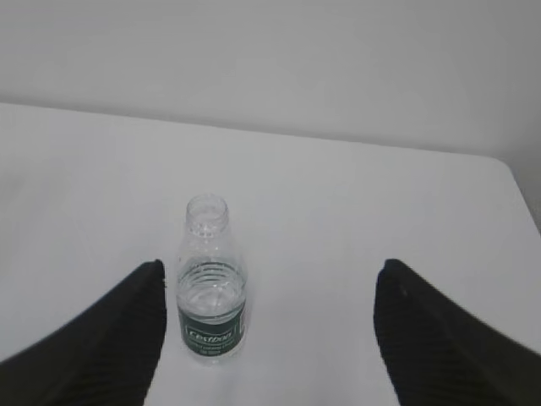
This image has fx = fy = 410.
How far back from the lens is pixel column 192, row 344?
35.2 centimeters
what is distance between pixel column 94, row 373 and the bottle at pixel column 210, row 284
24.4 centimeters
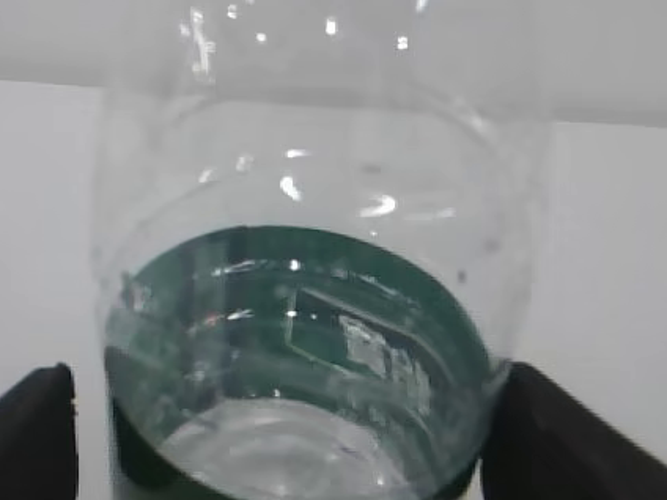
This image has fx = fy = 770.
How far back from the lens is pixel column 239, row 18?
36.8 centimeters
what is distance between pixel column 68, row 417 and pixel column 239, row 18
29.1 centimeters
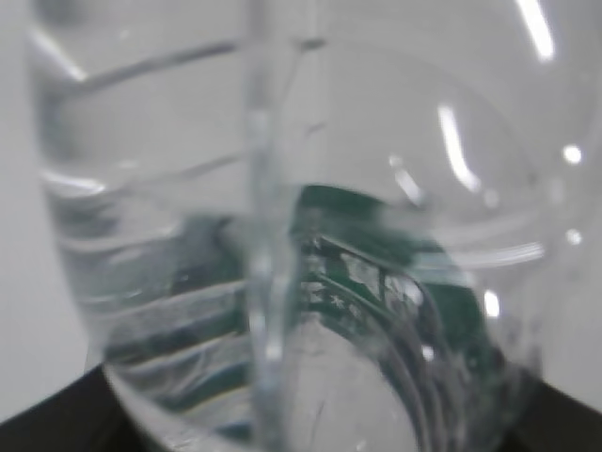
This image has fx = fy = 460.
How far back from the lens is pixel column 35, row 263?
35.5 centimeters
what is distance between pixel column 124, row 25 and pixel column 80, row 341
27.7 centimeters
